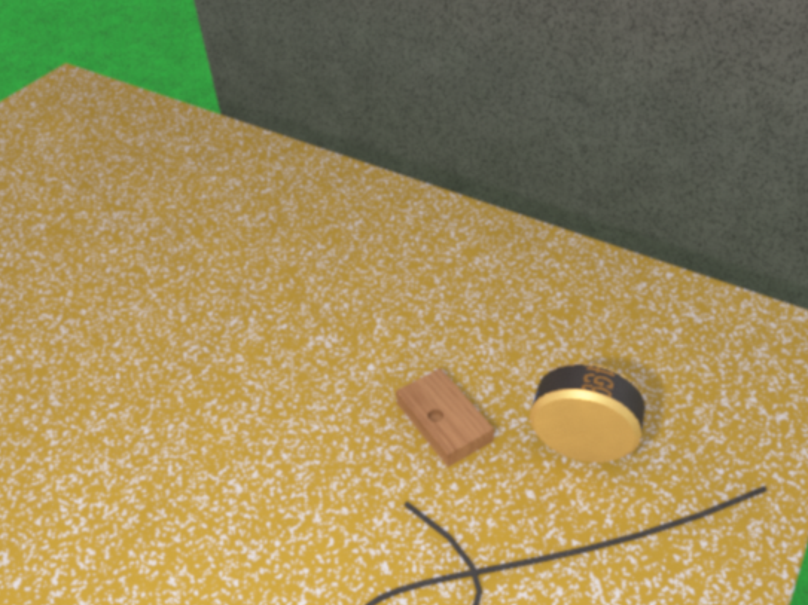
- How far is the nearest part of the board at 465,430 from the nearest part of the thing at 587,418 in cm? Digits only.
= 3.2
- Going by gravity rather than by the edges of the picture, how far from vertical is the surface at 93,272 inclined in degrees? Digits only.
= 90
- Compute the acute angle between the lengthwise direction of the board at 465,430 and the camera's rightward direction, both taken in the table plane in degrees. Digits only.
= 58
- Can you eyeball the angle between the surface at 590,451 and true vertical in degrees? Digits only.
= 0
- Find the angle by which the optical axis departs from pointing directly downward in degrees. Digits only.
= 45
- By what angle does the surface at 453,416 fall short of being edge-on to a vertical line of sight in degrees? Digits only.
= 90
